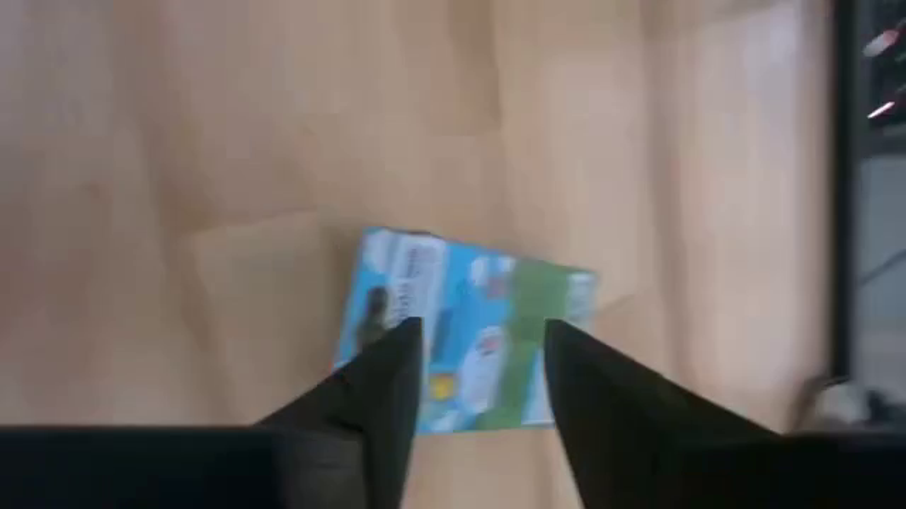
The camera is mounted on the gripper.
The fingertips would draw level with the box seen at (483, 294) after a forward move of 6.0cm.
